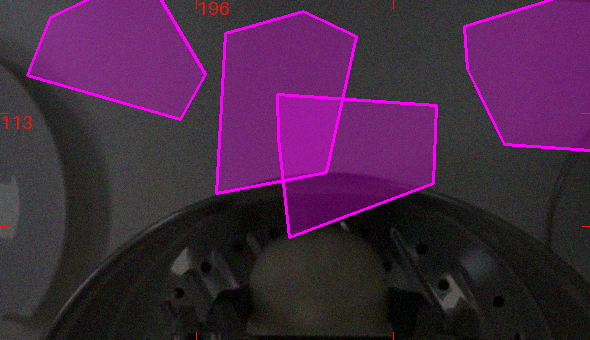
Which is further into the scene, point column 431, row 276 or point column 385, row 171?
I think point column 385, row 171.
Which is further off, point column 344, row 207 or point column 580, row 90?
point column 580, row 90
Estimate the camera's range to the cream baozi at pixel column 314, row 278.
It's roughly 0.229 m from the lens.
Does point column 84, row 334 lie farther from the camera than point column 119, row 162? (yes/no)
no
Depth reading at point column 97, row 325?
Somewhere near 0.217 m.
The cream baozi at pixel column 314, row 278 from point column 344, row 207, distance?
About 0.043 m, straight-line.
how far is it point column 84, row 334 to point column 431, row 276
It comes to 0.188 m.
